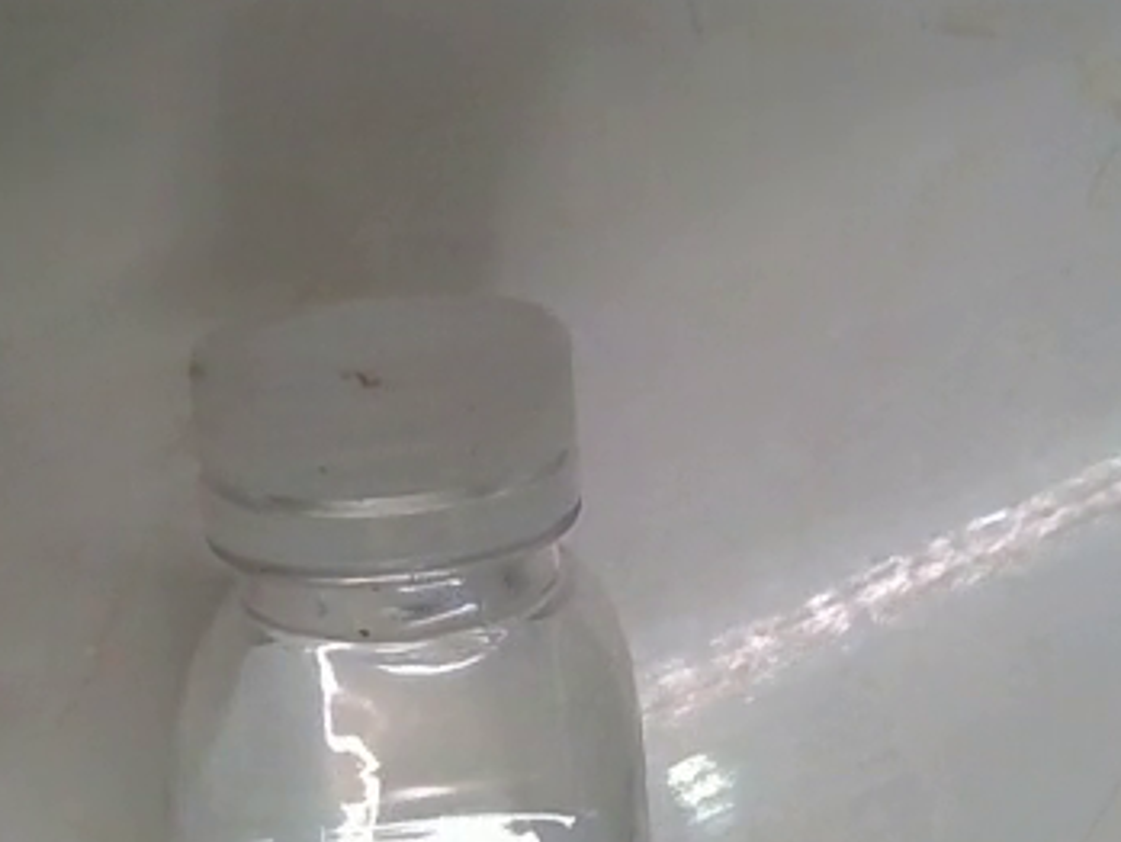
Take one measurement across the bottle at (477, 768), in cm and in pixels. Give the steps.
Physical size ≈ 6.9 cm
Opposite edges: (179, 776), (641, 765)
Apparent size = √((641 - 179)² + (776 - 765)²) = 462 px
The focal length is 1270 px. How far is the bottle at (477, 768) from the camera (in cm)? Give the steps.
Depth = focal length × physical size / apparent size = 1270 × 6.9 / 462 = 19.0 cm
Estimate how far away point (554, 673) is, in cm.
18.5
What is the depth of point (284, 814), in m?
0.187
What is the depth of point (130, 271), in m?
0.165
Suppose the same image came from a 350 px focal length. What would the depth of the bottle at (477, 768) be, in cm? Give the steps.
Depth = focal length × physical size / apparent size = 350 × 6.9 / 462 = 5.2 cm
